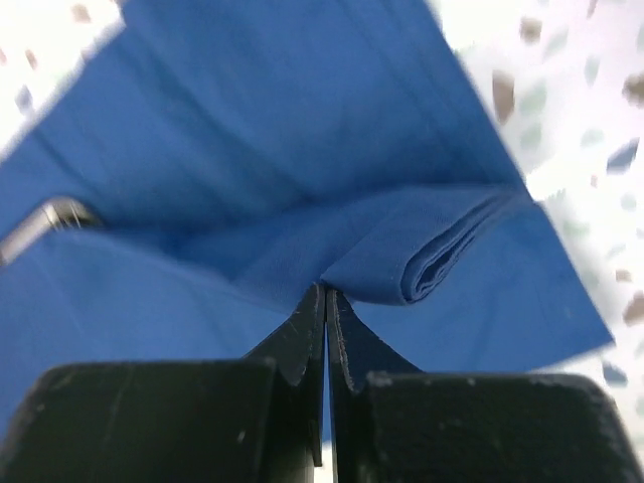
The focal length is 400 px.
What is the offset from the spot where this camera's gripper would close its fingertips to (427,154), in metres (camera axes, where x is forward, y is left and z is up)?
(0.098, -0.062, 0.076)

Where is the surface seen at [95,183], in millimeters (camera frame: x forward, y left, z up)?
(293, 176, 48)

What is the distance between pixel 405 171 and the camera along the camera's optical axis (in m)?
0.25

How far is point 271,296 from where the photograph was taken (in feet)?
0.77

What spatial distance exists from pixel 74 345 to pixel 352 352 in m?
0.34

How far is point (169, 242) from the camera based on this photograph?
28.4 cm

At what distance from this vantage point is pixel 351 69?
0.24m

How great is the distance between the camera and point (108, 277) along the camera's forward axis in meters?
0.30

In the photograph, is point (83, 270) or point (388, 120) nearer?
point (388, 120)

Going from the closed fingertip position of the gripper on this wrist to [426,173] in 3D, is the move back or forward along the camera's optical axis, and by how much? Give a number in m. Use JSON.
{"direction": "forward", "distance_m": 0.101}

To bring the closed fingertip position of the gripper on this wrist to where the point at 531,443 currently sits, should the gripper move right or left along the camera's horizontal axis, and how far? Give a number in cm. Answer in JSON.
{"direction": "right", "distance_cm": 1.7}

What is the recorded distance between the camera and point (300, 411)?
0.05 m

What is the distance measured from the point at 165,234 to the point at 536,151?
256 mm

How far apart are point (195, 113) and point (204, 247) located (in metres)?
0.09

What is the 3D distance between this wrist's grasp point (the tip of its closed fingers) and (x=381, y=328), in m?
0.15

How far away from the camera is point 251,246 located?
0.26m

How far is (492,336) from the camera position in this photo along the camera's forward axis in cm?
27.5

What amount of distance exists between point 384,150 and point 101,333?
0.27m

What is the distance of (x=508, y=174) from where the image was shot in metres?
0.24

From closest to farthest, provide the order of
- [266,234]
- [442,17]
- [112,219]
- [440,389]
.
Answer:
[440,389]
[442,17]
[266,234]
[112,219]

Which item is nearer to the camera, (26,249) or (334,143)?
(334,143)

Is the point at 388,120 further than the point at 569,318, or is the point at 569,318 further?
the point at 569,318

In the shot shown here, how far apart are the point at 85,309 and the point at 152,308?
0.06 m

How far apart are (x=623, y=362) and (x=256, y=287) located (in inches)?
10.26

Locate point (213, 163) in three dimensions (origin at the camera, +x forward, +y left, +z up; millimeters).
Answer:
(273, 80, 58)

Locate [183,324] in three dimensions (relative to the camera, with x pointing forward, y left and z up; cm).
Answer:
(30.8, 11.4, -6.0)

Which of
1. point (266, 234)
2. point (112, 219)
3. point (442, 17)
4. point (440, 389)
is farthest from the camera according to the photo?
point (112, 219)
